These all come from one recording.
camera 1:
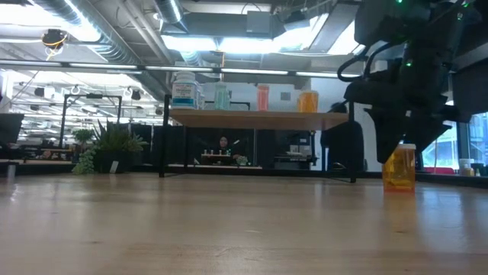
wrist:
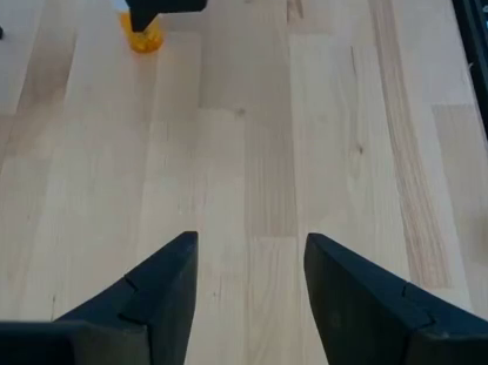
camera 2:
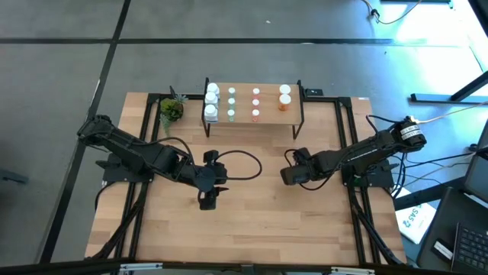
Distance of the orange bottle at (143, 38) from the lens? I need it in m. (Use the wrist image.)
Approximately 0.388 m.
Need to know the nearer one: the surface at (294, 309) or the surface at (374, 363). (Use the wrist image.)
Should be the surface at (374, 363).
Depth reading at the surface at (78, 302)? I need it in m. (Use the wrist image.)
Depth: 0.312 m.
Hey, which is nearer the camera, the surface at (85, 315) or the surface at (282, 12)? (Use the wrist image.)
Looks like the surface at (85, 315).
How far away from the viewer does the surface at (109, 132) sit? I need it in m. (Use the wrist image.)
It's roughly 0.372 m from the lens.
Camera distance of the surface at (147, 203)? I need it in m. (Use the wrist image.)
I'd estimate 0.346 m.
